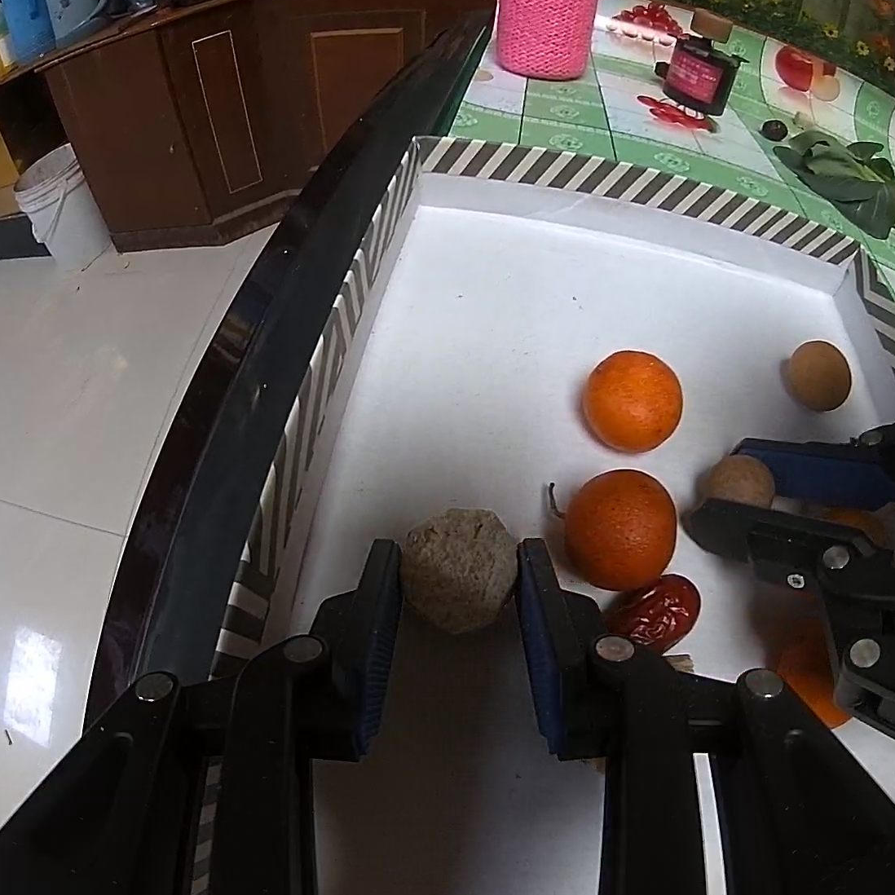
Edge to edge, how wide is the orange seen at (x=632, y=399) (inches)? About 1.2 inches.
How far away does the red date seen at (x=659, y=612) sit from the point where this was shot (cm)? I'd say 11.3 centimetres.
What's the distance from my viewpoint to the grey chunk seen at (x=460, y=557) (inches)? Somewhere near 4.4 inches.
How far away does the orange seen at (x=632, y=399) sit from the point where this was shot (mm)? Roughly 137 millimetres.
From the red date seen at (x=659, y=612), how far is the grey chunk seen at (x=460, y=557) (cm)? ~5.3 centimetres
